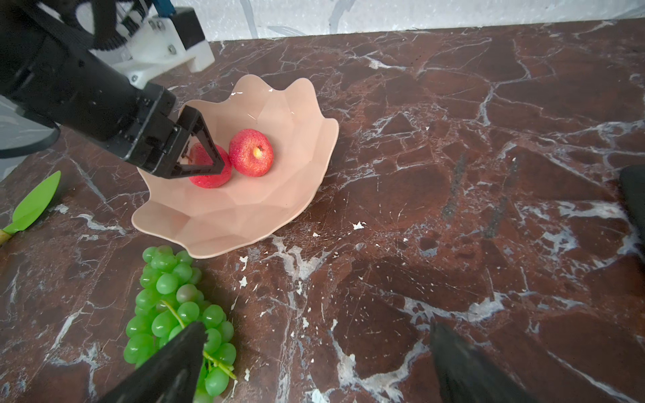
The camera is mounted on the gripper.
Would moving the marble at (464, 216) left or right bring it to the horizontal centre of the image?
Left
In the direction the gripper is pointing, would moving 300 mm leave the fingertips short of the marble? Write 1 for yes and 0 for no.
0
To bring the marble to the apple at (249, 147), should the robot move it toward the left or the right side of the image?
Left
The marble is the destination. Which way should the fruit bowl at (211, 220) be pushed: left or right?
Right
Relative to the photo, should the marble be pushed down or up so it arrives at the apple?
Up
Image-space vertical direction needed to move the apple onto the fruit bowl at (211, 220): up or down?
Down
